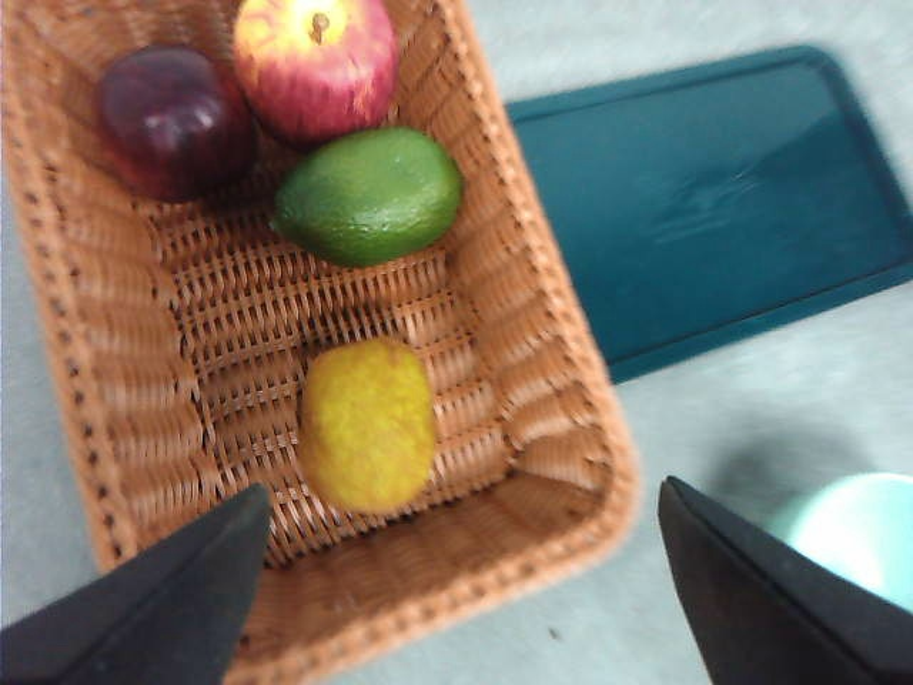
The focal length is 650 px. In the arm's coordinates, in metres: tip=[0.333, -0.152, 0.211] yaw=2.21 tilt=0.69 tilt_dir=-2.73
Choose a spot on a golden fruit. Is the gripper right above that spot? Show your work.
Golden fruit: at (368, 427)
Going straight down, the gripper lands at: (401, 528)
Error right in the image ≈ -0.017 m
Error up in the image ≈ 0.035 m
Image right, in the arm's axes = (cos(yaw), sin(yaw)) = (cos(2.21), sin(2.21)) = (-0.597, 0.803)
Image up, in the arm's axes = (-sin(yaw), cos(yaw)) = (-0.803, -0.597)
Move = error right × image right + error up × image up = -0.017 × (-0.597, 0.803) + 0.035 × (-0.803, -0.597) = (-0.018, -0.035) m
Goal = tip + move = (0.333, -0.152) + (-0.018, -0.035) = (0.315, -0.187) m
Length of the move = √((-0.018)² + (-0.035)²) = 0.039 m
Lined up (within 0.02 m)? 0.039 ≥ 0.02, so no
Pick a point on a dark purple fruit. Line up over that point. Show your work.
Dark purple fruit: at (170, 120)
Going straight down, the gripper lands at: (401, 528)
Error right in the image ≈ -0.098 m
Error up in the image ≈ 0.149 m
Image right, in the arm's axes = (cos(yaw), sin(yaw)) = (cos(2.21), sin(2.21)) = (-0.597, 0.803)
Image up, in the arm's axes = (-sin(yaw), cos(yaw)) = (-0.803, -0.597)
Move = error right × image right + error up × image up = -0.098 × (-0.597, 0.803) + 0.149 × (-0.803, -0.597) = (-0.061, -0.168) m
Goal = tip + move = (0.333, -0.152) + (-0.061, -0.168) = (0.272, -0.320) m
Length of the move = √((-0.061)² + (-0.168)²) = 0.179 m
Lined up already (within 0.02 m)? 0.179 ≥ 0.02, so no
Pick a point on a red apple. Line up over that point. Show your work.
Red apple: at (315, 59)
Going straight down, the gripper lands at: (401, 528)
Error right in the image ≈ -0.045 m
Error up in the image ≈ 0.178 m
Image right, in the arm's axes = (cos(yaw), sin(yaw)) = (cos(2.21), sin(2.21)) = (-0.597, 0.803)
Image up, in the arm's axes = (-sin(yaw), cos(yaw)) = (-0.803, -0.597)
Move = error right × image right + error up × image up = -0.045 × (-0.597, 0.803) + 0.178 × (-0.803, -0.597) = (-0.116, -0.142) m
Goal = tip + move = (0.333, -0.152) + (-0.116, -0.142) = (0.217, -0.294) m
Length of the move = √((-0.116)² + (-0.142)²) = 0.183 m
Lined up already (within 0.02 m)? 0.183 ≥ 0.02, so no
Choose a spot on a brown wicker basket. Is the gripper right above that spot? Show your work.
Brown wicker basket: at (549, 357)
Going straight down, the gripper lands at: (401, 528)
Error right in the image ≈ 0.058 m
Error up in the image ≈ 0.069 m
Image right, in the arm's axes = (cos(yaw), sin(yaw)) = (cos(2.21), sin(2.21)) = (-0.597, 0.803)
Image up, in the arm's axes = (-sin(yaw), cos(yaw)) = (-0.803, -0.597)
Move = error right × image right + error up × image up = 0.058 × (-0.597, 0.803) + 0.069 × (-0.803, -0.597) = (-0.090, 0.005) m
Goal = tip + move = (0.333, -0.152) + (-0.090, 0.005) = (0.243, -0.147) m
Length of the move = √((-0.090)² + 0.005²) = 0.090 m
Lined up (within 0.02 m)? 0.090 ≥ 0.02, so no
